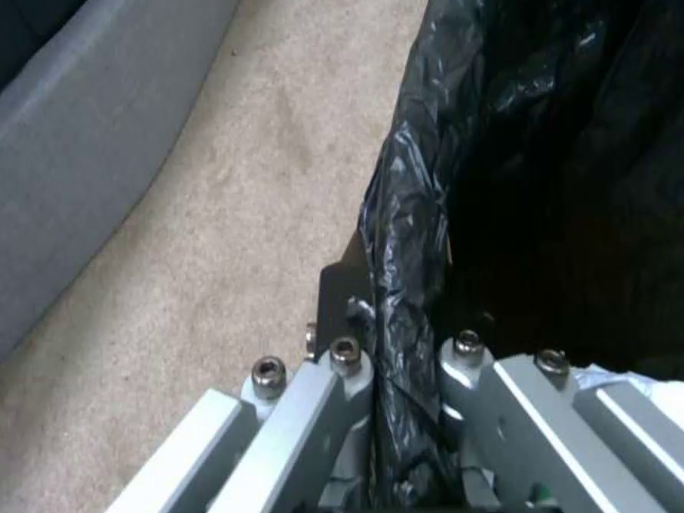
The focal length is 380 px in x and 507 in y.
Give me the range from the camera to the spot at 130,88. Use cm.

50 cm

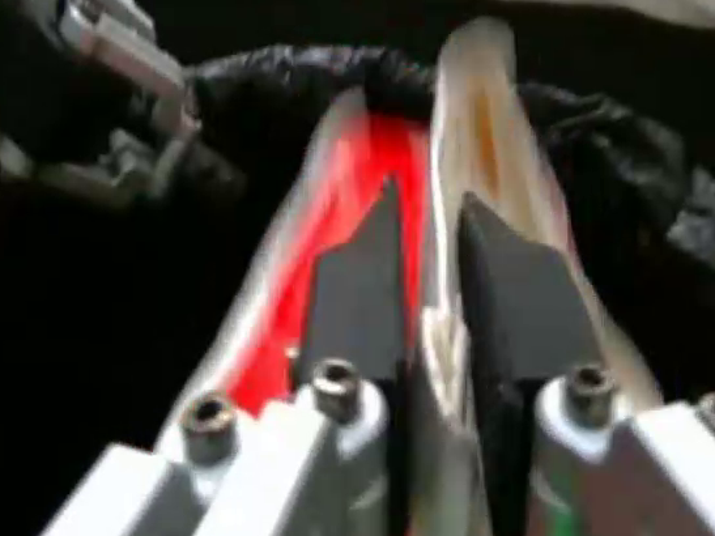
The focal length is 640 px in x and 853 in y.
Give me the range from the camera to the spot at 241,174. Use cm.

23 cm

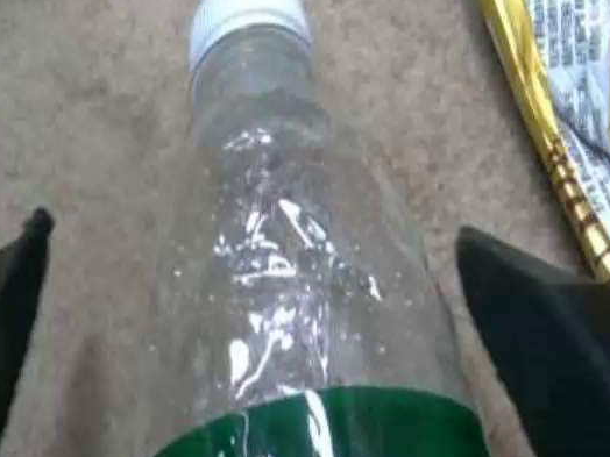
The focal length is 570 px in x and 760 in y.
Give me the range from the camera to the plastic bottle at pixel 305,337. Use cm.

9 cm

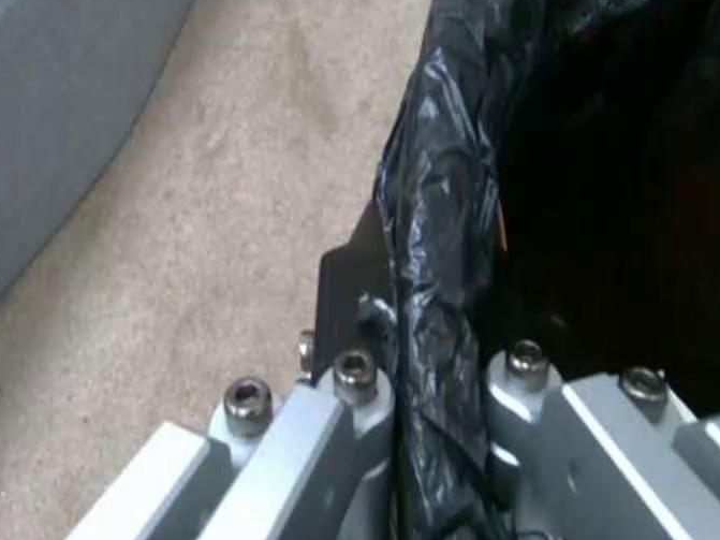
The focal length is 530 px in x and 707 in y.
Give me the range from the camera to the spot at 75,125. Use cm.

51 cm

